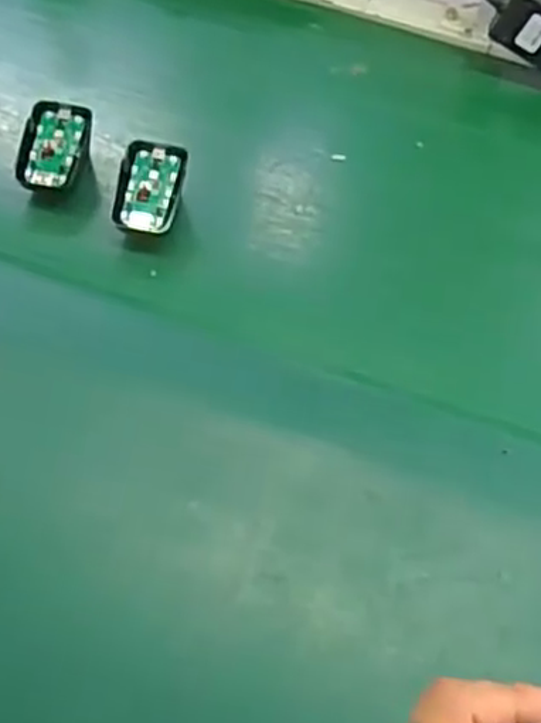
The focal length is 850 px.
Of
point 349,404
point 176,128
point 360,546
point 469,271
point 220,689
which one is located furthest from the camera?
point 176,128

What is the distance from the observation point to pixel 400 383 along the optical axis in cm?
54.9

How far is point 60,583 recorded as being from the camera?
454 millimetres

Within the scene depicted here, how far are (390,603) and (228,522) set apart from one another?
9.9cm

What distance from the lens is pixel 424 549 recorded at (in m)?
0.470

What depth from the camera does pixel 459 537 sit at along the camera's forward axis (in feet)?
1.557

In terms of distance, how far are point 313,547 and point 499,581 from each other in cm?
10.3

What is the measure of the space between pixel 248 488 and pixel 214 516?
0.026m

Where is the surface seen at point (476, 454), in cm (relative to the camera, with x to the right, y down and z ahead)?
(12.5, 5.6, 51.0)

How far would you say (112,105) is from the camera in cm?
69.7

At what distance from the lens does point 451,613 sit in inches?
17.78

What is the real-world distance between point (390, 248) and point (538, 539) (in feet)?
0.818

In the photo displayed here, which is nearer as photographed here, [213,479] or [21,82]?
[213,479]

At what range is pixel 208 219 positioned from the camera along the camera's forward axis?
62.5 cm

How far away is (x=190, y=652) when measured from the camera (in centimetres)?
43.3

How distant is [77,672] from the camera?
429 mm

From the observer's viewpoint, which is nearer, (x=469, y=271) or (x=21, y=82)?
(x=469, y=271)

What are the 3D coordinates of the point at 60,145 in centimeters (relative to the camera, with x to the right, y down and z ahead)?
(-15.1, -15.5, 62.4)

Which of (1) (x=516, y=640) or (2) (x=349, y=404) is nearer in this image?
(1) (x=516, y=640)

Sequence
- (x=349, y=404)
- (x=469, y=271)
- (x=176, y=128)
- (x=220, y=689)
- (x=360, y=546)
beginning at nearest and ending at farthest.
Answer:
(x=220, y=689)
(x=360, y=546)
(x=349, y=404)
(x=469, y=271)
(x=176, y=128)

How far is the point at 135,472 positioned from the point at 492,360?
243 mm

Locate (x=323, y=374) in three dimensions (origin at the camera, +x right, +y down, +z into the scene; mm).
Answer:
(35, 9, 550)

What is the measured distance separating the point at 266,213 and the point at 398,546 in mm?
282
